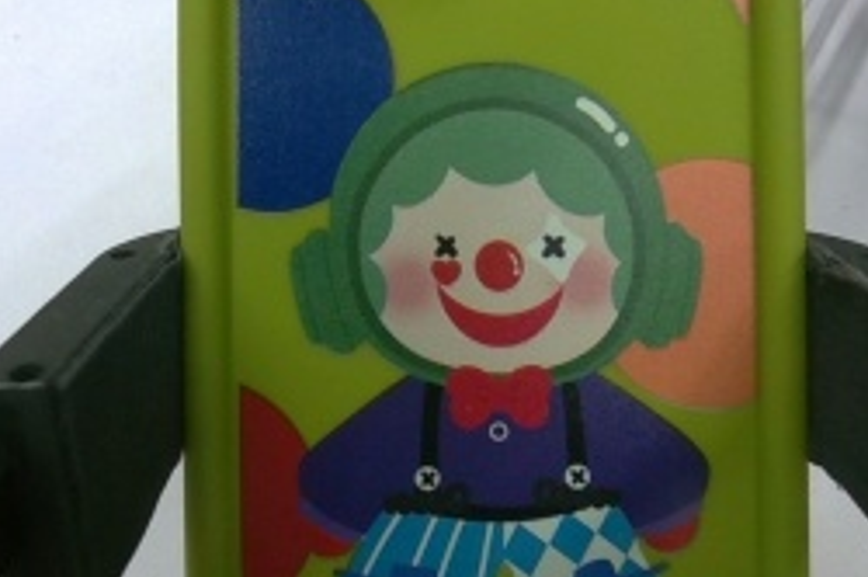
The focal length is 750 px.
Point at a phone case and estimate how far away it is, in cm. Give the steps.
Pixel: (491, 140)
Opposite edges: (185, 218), (800, 218)
Span in pixels = 800 - 185 = 615 px
Actual span ≈ 6.5 cm
Depth = focal length * actual span / span in pixels = 750 * 6.5 / 615 = 7.9 cm
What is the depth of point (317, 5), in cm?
7.9
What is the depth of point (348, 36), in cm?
7.9
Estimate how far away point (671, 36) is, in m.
0.078
